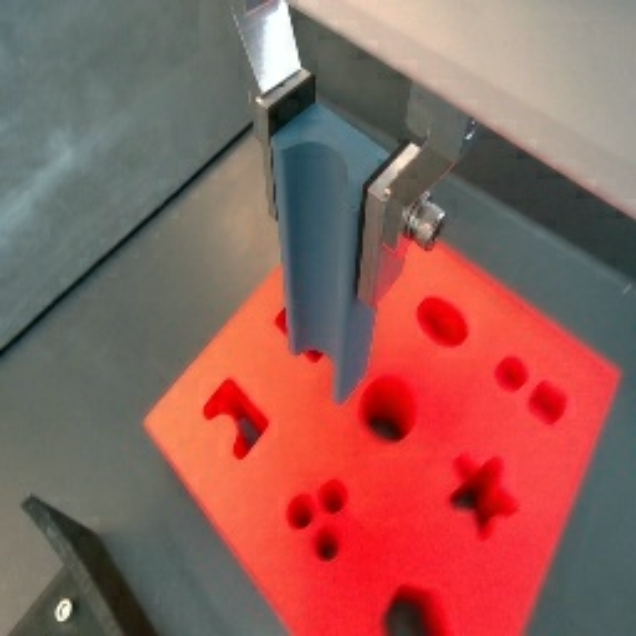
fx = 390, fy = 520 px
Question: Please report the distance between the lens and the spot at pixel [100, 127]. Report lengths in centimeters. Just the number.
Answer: 38.8

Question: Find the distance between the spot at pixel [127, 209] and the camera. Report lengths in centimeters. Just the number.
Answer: 39.7

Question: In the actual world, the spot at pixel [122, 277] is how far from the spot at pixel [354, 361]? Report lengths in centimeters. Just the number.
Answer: 29.5

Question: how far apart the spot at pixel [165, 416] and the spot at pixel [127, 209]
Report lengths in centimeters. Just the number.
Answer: 21.1

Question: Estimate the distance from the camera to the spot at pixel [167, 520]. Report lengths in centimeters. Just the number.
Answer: 27.7

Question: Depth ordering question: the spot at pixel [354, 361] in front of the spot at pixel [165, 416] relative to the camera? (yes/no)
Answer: yes

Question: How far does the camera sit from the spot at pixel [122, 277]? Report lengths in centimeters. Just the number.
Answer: 37.8

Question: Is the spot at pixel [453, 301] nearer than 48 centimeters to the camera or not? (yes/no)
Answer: yes

